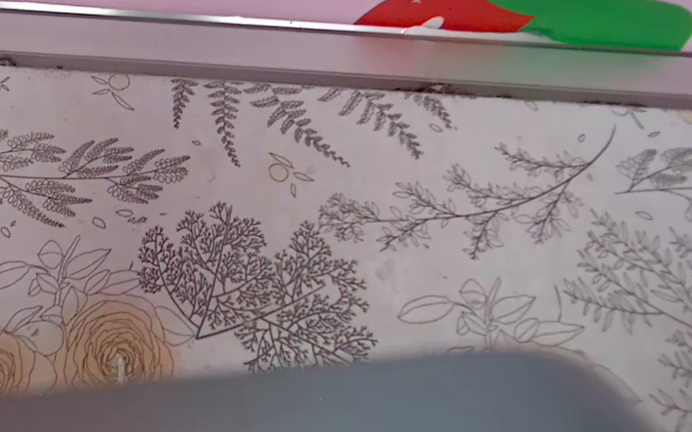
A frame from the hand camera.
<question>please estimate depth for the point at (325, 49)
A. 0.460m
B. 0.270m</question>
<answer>B.</answer>
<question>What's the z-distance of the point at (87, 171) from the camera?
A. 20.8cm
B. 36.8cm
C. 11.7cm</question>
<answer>A.</answer>
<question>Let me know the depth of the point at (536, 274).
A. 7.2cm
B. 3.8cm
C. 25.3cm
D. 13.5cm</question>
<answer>C.</answer>
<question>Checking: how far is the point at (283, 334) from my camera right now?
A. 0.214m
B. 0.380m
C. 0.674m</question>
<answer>A.</answer>
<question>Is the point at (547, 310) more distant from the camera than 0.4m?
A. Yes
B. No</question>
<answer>B.</answer>
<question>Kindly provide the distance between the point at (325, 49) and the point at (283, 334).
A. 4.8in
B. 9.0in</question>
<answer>A.</answer>
